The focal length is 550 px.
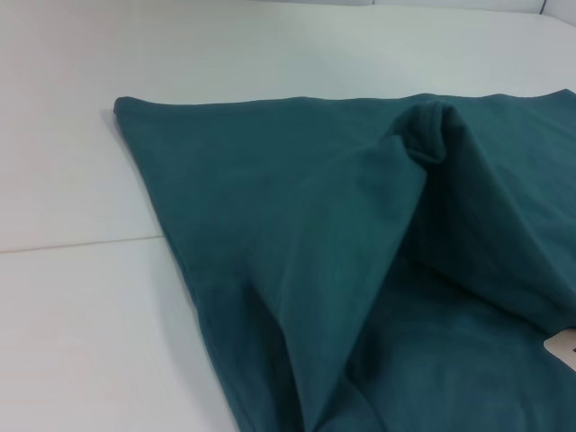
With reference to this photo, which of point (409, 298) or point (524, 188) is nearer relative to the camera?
point (409, 298)

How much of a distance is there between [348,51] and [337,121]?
228 millimetres

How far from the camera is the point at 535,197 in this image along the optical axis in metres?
0.44

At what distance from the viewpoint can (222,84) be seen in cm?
55.0

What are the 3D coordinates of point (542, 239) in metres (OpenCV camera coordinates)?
(0.181, 0.014, 0.386)

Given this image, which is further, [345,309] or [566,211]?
[566,211]

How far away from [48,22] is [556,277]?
590 millimetres

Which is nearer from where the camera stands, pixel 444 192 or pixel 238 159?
pixel 444 192

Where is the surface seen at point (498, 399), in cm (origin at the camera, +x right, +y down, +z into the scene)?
(10.2, 8.5, 26.1)

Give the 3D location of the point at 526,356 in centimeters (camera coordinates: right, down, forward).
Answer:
(12.6, 7.1, 28.7)

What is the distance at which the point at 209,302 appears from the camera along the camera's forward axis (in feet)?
0.95

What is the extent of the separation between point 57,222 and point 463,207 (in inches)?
9.24

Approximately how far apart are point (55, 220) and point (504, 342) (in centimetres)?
26.5

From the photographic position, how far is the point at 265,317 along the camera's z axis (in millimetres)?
285

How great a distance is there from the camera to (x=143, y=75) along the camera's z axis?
1.771 feet

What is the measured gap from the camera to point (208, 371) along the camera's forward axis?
0.26m

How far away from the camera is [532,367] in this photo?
0.28 metres

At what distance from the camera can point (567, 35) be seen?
93.9cm

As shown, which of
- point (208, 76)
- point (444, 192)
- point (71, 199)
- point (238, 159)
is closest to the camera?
point (444, 192)

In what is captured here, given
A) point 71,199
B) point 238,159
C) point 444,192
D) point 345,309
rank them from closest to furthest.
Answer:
1. point 345,309
2. point 444,192
3. point 71,199
4. point 238,159

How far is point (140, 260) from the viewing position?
0.31m

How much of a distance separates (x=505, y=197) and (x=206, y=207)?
18.3 cm

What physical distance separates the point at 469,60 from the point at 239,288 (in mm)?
568
